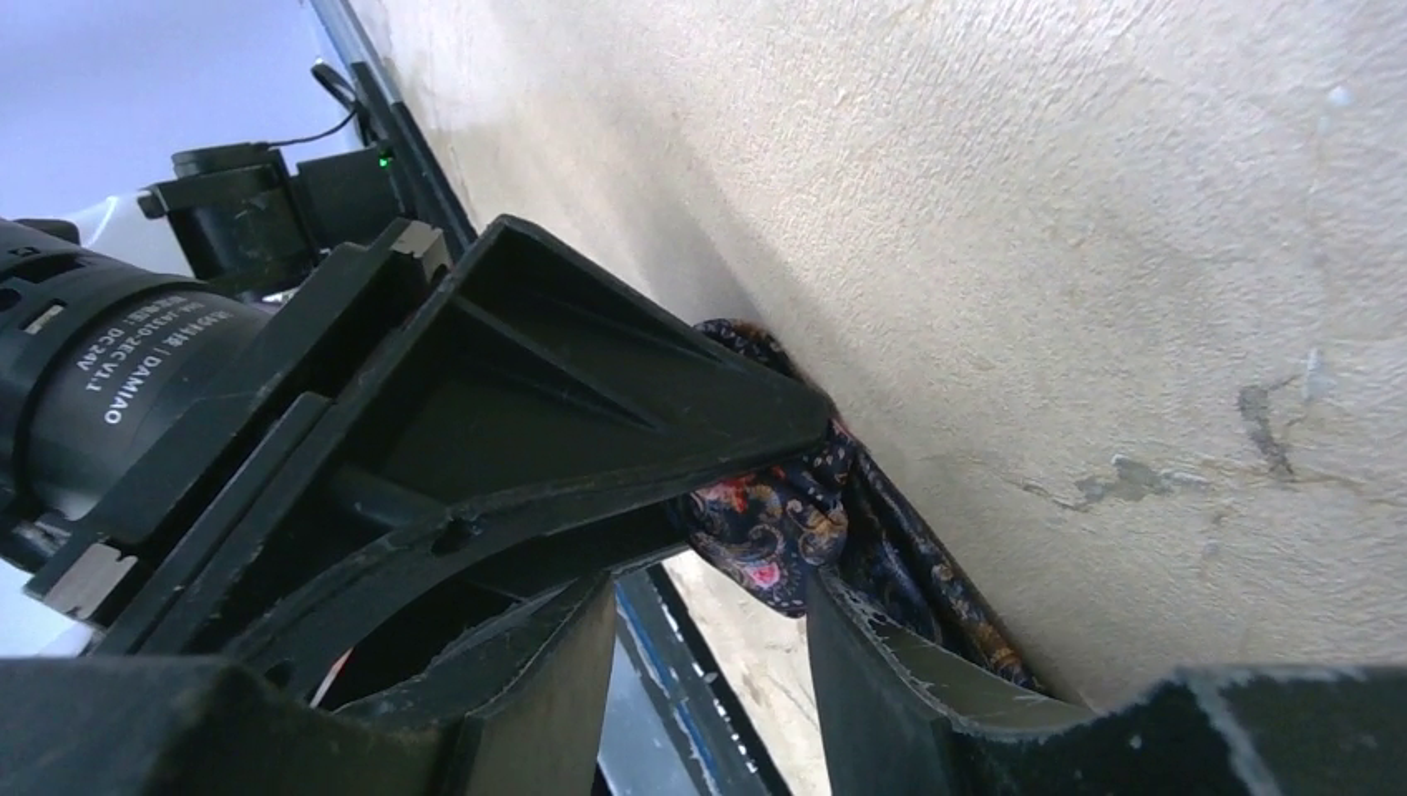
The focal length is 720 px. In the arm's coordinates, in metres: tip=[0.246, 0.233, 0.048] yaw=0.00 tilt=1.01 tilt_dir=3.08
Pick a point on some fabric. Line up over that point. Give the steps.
Fabric: pixel (813, 513)
Going straight down, the gripper lands at: (859, 505)
Gap right in the picture ≈ 0.000 m
Gap up in the picture ≈ 0.006 m
Picture right, in the arm's axes = (cos(yaw), sin(yaw)) = (cos(0.00), sin(0.00)) = (1.000, 0.000)
Picture up, in the arm's axes = (-sin(yaw), cos(yaw)) = (0.000, 1.000)
Move = gap right × picture right + gap up × picture up = 0.000 × (1.000, 0.000) + 0.006 × (0.000, 1.000) = (0.000, 0.006) m
Goal = tip + move = (0.246, 0.233) + (0.000, 0.006) = (0.246, 0.239) m
Length of the move = √(0.000² + 0.006²) = 0.006 m
Lined up to begin with (within 0.02 m)? 0.006 < 0.02, so yes
